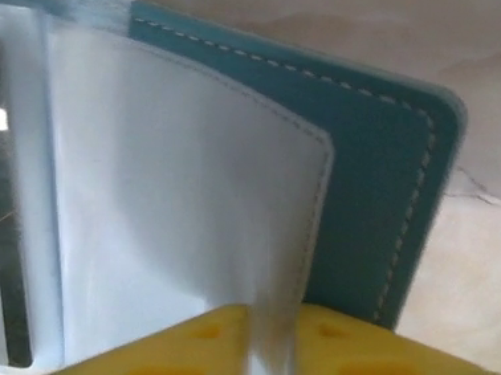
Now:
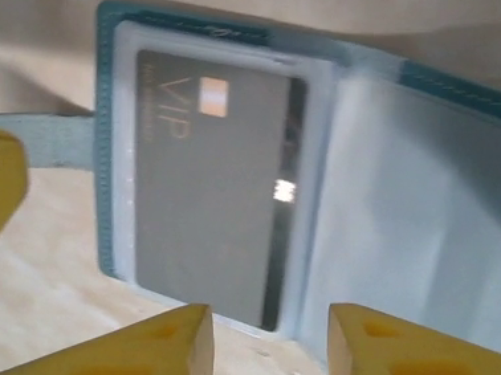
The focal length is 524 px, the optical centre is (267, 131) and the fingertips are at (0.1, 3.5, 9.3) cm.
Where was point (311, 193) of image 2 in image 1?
[43, 192]
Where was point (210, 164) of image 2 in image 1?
out of view
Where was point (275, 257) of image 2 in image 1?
[6, 280]
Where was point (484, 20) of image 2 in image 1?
out of view
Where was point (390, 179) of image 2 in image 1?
[142, 165]
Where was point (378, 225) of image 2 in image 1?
[138, 224]
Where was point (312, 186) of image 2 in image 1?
[41, 183]
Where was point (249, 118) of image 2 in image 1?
out of view
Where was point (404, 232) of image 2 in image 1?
[172, 229]
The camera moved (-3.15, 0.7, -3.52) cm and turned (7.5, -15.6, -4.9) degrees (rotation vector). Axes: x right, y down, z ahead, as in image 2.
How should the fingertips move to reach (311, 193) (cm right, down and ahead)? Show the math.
Same point in image 1: (43, 192)
Lens distortion: small
With the camera's turn undone = (43, 192) rotated by (-7.5, 15.6, 4.9) degrees = (188, 243)
Shift in x = 188 - 311 = -123 px
Pixels from centre = 188 - 267 = -79 px
Depth = (focal length * move right - pixels from centre * move ahead) / shift = (524 * (-3.15) - (-79) * (-3.52)) / (-123) = (-1650.6 - 278.08) / (-123) = -1928.68 / (-123) = 15.7 cm
Right of the camera = (x - centre x) * depth / focal length = (311 - 267) * 15.7 / 524 = 1.3 cm
Down from the camera = (y - centre y) * depth / focal length = (193 - 131) * 15.7 / 524 = 1.9 cm
Offset = (right, down, depth) - fingertips = (1.3, 1.9, 15.7) - (0.1, 3.5, 9.3) = (1.2, -1.6, 6.4) cm
Is that point where the fingertips would close? no
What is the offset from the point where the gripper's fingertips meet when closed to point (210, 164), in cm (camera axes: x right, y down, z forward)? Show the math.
Same point in image 1: out of view, so can't triangulate
Estimated depth ≈ 15.8 cm
Right of the camera = (x - centre x) * depth / focal length = (210 - 267) * 15.8 / 524 = -1.7 cm
Down from the camera = (y - centre y) * depth / focal length = (164 - 131) * 15.8 / 524 = 1.0 cm
Offset = (right, down, depth) - fingertips = (-1.7, 1.0, 15.8) - (0.1, 3.5, 9.3) = (-1.8, -2.5, 6.5) cm
Is that point where the fingertips would close? no
